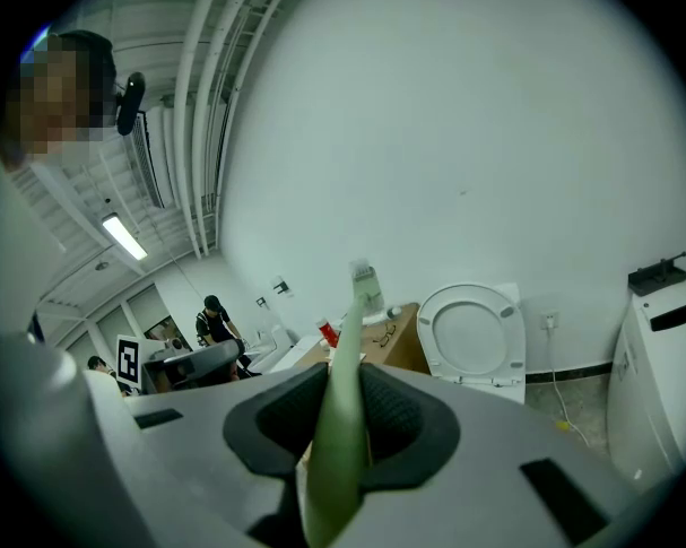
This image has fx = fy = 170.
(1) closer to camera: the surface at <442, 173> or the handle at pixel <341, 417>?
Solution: The handle at pixel <341, 417>.
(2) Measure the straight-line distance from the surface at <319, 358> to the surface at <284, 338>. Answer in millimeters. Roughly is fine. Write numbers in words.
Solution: One thousand five hundred thirty-six millimetres.
